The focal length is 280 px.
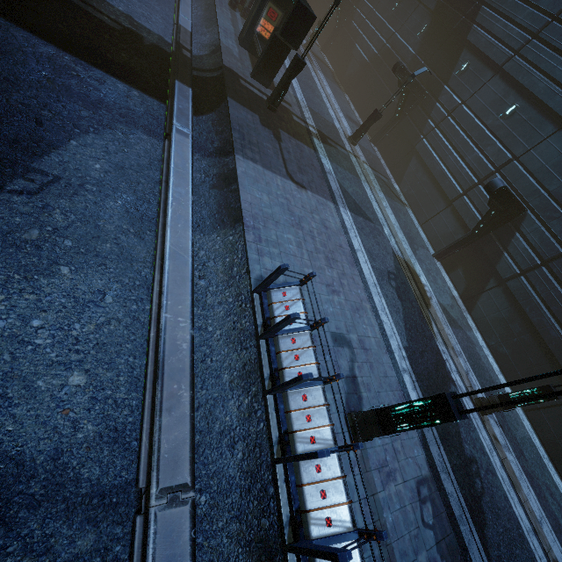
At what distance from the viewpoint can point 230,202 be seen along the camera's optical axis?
8.88 meters

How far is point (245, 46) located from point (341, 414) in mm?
19671

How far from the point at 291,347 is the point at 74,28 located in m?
13.3

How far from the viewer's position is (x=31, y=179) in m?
6.27

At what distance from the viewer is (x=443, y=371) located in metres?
10.8

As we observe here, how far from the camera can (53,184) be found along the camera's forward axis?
6.51m

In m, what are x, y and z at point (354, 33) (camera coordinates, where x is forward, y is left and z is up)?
(29.58, -7.72, 26.02)

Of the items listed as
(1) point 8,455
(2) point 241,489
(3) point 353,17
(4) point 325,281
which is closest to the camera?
(1) point 8,455

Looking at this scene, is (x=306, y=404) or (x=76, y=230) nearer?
(x=306, y=404)

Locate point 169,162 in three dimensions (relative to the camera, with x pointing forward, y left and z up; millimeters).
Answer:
(8219, 3249, 3480)

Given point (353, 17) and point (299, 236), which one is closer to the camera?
point (299, 236)

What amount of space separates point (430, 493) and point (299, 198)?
9.94 meters

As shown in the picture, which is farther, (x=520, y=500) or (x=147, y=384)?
(x=520, y=500)

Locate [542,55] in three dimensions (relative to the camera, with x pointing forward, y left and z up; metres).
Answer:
(15.59, -14.49, 12.49)

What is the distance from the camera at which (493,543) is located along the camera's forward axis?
7.54 meters

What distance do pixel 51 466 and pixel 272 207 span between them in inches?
320

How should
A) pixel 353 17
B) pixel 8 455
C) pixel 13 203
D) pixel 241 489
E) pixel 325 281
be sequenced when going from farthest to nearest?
pixel 353 17
pixel 325 281
pixel 13 203
pixel 241 489
pixel 8 455

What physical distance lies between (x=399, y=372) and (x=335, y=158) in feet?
40.0

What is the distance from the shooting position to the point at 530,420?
43.7 ft

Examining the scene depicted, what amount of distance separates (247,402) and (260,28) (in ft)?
63.9

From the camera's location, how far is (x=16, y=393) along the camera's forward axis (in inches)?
174

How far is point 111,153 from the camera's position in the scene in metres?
8.02

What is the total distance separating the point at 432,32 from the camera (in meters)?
22.0
